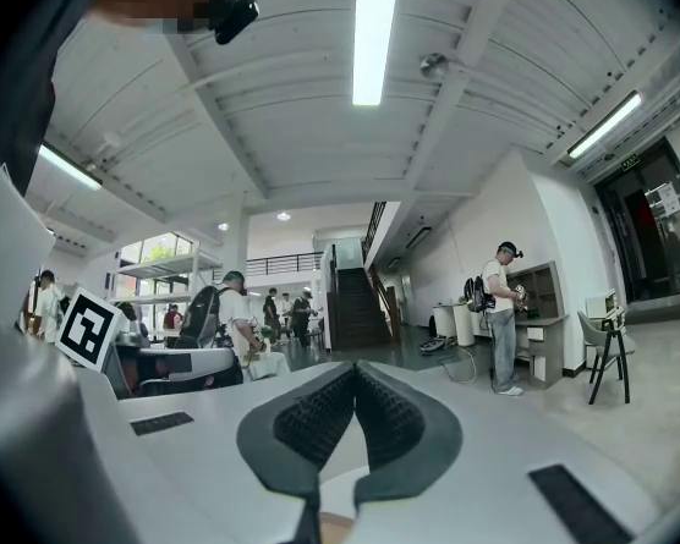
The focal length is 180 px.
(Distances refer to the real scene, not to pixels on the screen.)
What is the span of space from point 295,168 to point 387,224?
7.763 ft

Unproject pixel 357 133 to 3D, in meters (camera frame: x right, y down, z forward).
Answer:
(0.183, -1.595, 1.828)

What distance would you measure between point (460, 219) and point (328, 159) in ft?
9.56

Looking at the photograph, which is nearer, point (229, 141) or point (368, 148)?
point (229, 141)

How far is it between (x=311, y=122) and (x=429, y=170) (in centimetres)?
186.6

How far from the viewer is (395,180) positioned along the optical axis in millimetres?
2641

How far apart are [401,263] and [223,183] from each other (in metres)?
5.60

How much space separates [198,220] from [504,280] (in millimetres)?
4502

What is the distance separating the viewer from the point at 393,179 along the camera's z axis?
8.684 ft

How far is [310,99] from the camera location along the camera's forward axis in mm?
1383

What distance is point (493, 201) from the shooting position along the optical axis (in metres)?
2.32

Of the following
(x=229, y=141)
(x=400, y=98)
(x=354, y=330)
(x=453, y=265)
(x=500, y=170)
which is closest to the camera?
(x=400, y=98)

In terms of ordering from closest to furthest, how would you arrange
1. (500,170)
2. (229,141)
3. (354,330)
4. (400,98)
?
(400,98) < (229,141) < (500,170) < (354,330)

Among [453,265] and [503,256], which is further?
[453,265]

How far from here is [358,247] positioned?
22.118ft

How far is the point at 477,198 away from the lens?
269.6 cm

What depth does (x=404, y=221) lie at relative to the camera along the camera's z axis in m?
4.18

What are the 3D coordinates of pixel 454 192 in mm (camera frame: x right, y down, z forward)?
(1930, -1358, 2662)

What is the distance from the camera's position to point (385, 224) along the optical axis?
4.08m

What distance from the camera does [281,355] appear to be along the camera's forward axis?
2.09 metres

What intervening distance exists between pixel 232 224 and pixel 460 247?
426.5cm

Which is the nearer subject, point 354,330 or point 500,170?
point 500,170

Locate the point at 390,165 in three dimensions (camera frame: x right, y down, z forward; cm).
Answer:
(70.8, -152.3, 235.6)
